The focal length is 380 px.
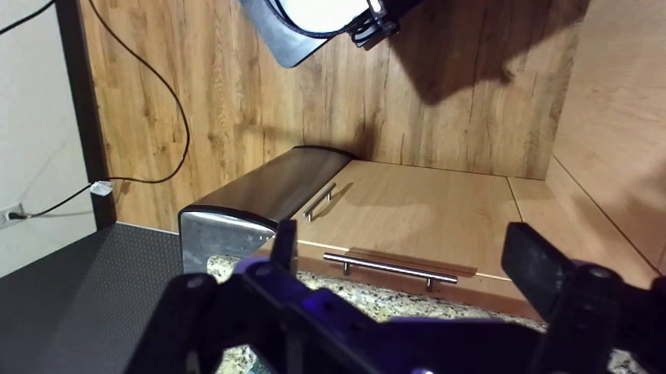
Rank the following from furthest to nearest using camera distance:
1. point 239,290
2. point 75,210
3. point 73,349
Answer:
point 73,349
point 75,210
point 239,290

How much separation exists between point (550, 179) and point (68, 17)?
168.9 cm

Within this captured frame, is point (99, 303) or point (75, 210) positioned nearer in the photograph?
point (75, 210)

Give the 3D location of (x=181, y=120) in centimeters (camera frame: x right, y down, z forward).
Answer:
(-57.6, -26.0, 145.9)

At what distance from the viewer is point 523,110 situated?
1.164m

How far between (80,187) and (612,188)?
1.741 meters

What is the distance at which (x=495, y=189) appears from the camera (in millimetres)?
1035

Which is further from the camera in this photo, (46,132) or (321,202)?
(46,132)

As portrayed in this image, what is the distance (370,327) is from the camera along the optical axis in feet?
0.279

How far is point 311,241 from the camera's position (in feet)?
2.345

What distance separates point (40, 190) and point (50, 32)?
0.562 m

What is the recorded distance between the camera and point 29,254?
142.8 centimetres

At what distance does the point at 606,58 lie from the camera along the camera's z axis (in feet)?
2.800

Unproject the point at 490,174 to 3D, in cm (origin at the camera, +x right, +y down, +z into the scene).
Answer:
(51.6, -4.7, 124.7)

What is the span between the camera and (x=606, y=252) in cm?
67.6

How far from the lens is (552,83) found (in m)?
1.118

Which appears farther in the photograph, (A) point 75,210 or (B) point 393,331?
(A) point 75,210

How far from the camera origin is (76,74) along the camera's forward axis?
1.425 metres

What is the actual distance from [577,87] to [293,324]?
1189mm

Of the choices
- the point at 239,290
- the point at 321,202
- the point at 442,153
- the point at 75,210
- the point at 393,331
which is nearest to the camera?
the point at 393,331

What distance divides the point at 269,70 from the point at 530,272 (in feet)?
4.181

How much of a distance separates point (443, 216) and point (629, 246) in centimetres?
33.0

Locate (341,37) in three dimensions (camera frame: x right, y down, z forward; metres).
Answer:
(0.029, -0.493, 1.240)
